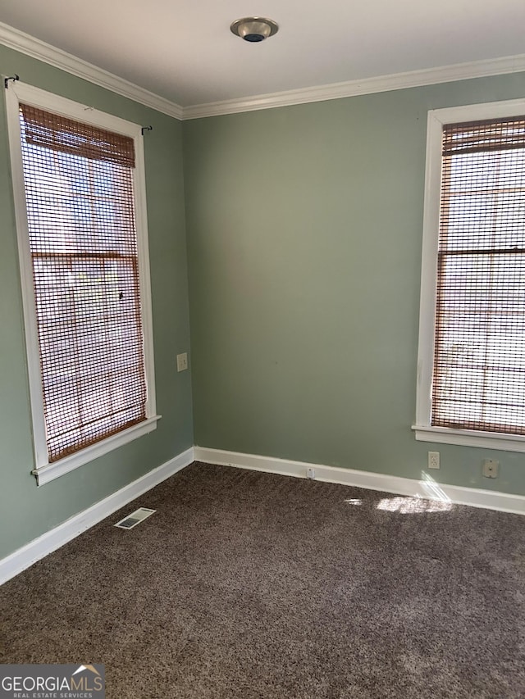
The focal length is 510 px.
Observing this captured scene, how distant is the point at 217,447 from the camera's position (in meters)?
3.75

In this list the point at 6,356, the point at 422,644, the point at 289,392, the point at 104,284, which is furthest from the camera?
the point at 289,392

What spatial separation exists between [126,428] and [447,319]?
80.3 inches

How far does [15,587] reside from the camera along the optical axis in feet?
7.64

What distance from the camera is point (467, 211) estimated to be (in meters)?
2.83

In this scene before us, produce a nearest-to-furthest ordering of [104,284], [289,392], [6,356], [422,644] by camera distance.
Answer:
[422,644] < [6,356] < [104,284] < [289,392]

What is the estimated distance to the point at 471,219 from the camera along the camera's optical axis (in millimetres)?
2824

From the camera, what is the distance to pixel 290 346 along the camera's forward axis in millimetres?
3396

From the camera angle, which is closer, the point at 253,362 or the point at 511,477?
the point at 511,477

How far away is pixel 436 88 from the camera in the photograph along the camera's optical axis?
2.80 meters

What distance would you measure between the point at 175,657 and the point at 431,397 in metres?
1.98

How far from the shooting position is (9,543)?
7.89ft

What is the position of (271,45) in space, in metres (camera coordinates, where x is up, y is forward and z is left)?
(1.46, 2.43, -0.05)

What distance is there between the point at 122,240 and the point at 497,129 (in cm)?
218

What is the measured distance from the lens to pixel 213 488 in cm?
333

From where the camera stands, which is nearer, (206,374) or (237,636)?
(237,636)

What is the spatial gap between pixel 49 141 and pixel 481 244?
233 cm

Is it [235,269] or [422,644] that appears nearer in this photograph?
[422,644]

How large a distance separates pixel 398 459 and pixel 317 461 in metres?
0.54

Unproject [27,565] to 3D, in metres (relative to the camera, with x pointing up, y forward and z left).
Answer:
(-1.06, 2.48, 1.15)

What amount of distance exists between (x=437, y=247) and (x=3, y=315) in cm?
232

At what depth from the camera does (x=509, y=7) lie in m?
2.08

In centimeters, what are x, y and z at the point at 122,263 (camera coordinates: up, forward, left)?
(51, 302, 84)
